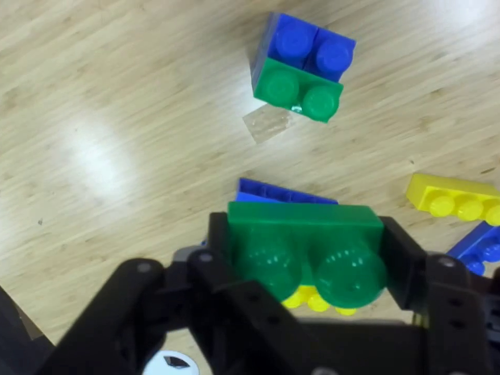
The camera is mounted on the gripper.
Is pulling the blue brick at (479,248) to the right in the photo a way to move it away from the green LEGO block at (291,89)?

yes

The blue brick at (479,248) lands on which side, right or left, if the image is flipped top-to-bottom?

right

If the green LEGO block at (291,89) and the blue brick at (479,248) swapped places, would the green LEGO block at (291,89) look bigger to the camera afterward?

no

